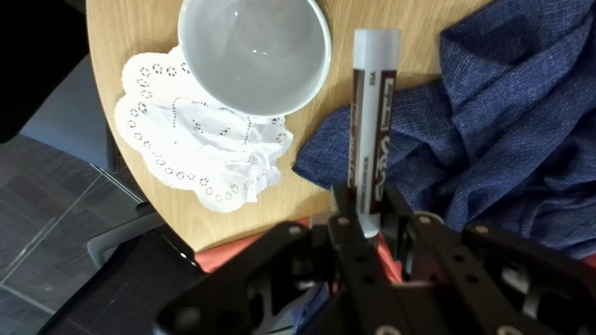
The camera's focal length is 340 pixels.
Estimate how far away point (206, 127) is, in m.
0.43
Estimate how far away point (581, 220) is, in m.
0.35
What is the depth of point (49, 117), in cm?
79.9
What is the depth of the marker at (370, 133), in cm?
13.9
